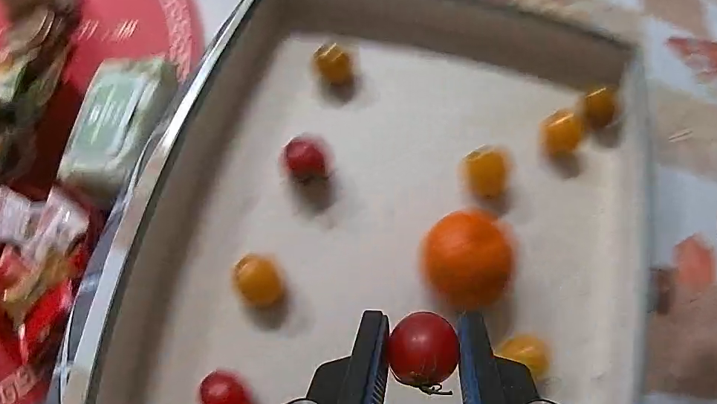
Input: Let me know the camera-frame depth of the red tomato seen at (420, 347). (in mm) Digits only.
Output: 106
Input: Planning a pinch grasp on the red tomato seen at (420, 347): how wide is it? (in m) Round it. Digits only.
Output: 0.02
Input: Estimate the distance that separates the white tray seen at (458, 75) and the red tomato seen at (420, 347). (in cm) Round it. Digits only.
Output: 17
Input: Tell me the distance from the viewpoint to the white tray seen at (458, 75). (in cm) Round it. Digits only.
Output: 24
